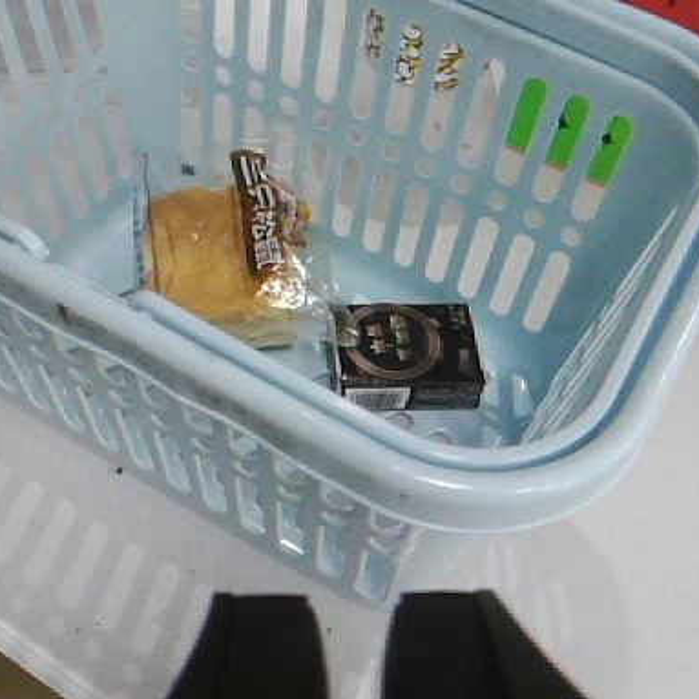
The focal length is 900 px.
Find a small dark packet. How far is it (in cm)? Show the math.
Position in the image: (411, 360)
Endpoints: (338, 356), (477, 356)
Size in the image = 477 - 338 = 139 px
True size: about 6.8 cm
Depth = focal length * true size / size in the image = 900 * 6.8 / 139 = 44.0 cm
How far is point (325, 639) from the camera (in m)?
0.39
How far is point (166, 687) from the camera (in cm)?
37.8
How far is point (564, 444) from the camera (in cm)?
23.7
